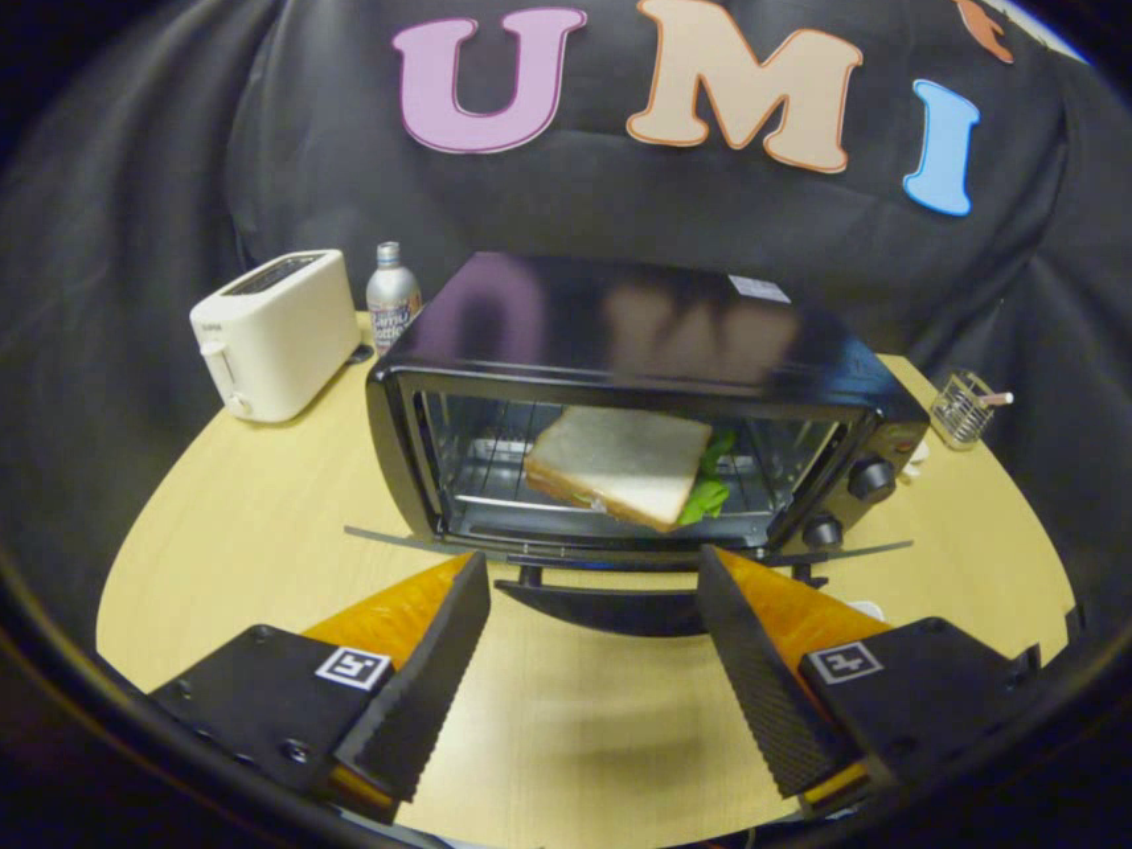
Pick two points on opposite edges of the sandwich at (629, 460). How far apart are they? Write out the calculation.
Physical size ≈ 12.5 cm
Opposite edges: (543, 433), (727, 492)
Apparent size = sqrt((727 - 543)^2 + (492 - 433)^2) = 193 px
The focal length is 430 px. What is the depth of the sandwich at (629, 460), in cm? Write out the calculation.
Depth = focal length * physical size / apparent size = 430 * 12.5 / 193 = 27.8 cm
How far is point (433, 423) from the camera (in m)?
0.234
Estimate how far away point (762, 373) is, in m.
0.225
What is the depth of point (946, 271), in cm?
60.9
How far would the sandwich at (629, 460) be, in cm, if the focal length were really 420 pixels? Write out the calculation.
Depth = focal length * physical size / apparent size = 420 * 12.5 / 193 = 27.2 cm
